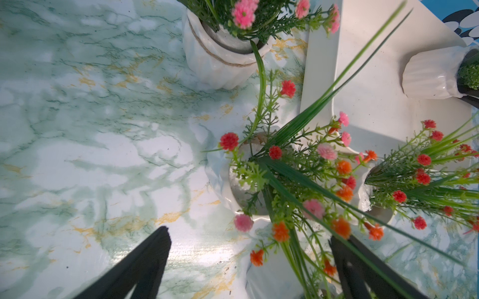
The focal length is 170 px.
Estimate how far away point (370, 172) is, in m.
0.22
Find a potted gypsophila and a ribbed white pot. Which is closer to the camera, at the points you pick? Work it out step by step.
Potted gypsophila: at (411, 183), depth ≈ 17.3 cm
Ribbed white pot: at (429, 75), depth ≈ 32.0 cm
Depths: 17.3 < 32.0
Closer to the camera: potted gypsophila
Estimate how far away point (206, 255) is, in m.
0.21
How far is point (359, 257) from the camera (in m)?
0.07
